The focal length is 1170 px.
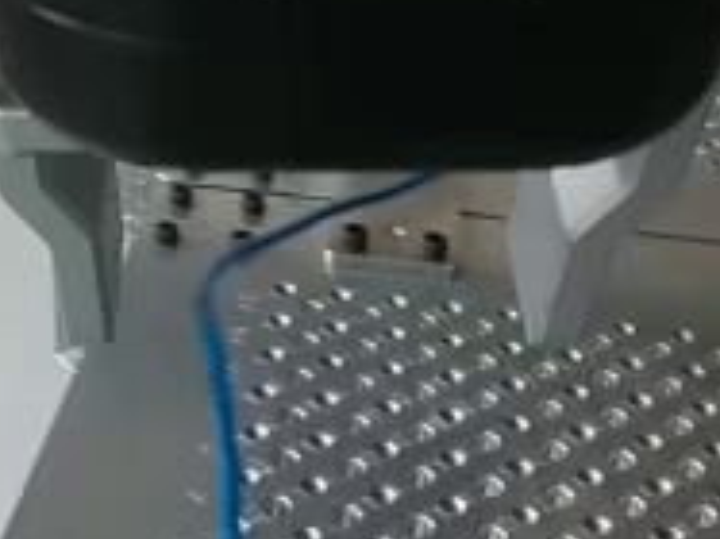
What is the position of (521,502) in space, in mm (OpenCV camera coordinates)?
(46, 67, 345)

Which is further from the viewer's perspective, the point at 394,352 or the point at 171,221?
the point at 171,221

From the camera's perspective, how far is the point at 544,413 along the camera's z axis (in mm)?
387

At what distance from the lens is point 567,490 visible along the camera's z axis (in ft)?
1.158

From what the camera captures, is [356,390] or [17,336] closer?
[356,390]

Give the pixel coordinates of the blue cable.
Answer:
[217,394]

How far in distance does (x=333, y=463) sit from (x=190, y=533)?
5.1cm

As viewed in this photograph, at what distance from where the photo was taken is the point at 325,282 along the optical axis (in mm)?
432

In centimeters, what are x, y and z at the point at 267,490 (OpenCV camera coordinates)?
(-2.7, 6.4, 33.8)

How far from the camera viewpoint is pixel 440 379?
0.394m

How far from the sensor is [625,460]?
37.1 centimetres

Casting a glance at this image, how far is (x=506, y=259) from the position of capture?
18.01 inches

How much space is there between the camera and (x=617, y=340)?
0.420 metres

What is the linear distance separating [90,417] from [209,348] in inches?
1.96

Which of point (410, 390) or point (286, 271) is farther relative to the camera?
point (286, 271)

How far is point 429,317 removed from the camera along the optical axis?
0.422m

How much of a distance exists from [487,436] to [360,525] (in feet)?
0.197

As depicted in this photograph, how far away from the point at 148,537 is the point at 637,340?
0.629ft
